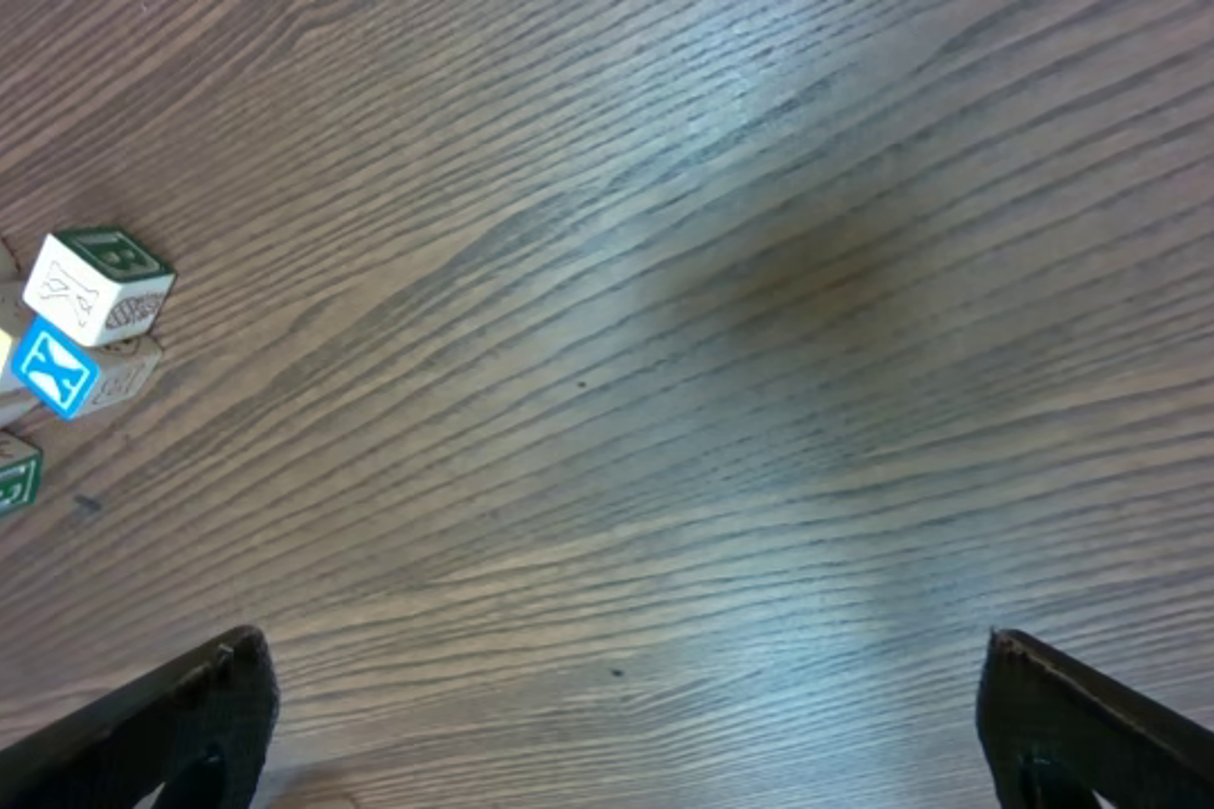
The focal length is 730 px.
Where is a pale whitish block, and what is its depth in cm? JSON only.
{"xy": [97, 288], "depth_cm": 25.3}
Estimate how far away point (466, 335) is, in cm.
26.3
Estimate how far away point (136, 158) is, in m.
0.267
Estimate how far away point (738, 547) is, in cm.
26.8
